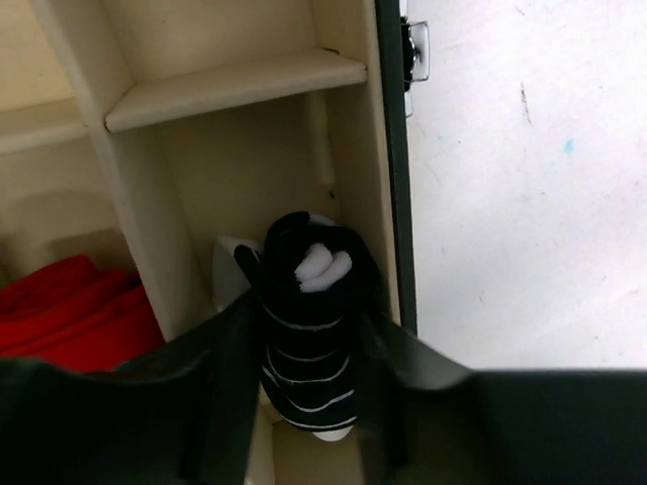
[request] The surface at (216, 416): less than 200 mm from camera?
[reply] yep
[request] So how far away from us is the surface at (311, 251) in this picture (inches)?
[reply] around 4.9 in
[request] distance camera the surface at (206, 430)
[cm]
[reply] around 7.4 cm
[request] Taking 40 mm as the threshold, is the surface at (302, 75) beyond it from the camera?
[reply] yep
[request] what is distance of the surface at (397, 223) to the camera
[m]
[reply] around 0.103 m
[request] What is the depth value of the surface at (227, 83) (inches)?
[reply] around 3.5 in
